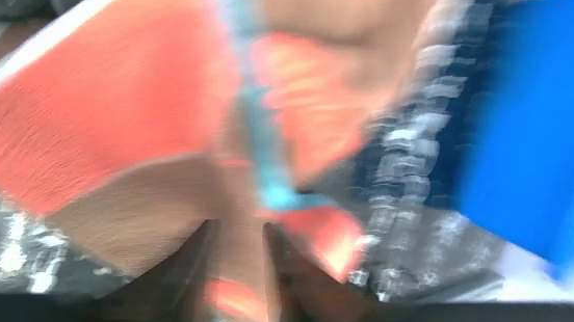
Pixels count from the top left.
- Would moving the gripper 3.1 centimeters in its pointing direction leave it still before the towel at (127, 127)? (Y/N)
- Y.
- How far across, left or right, is the towel at (127, 127) from the jaws? Measure in cm. Roughly is fine. Reply in plain English.
- The side offset from the fingertips to the towel at (127, 127) works out to 5 centimeters left.
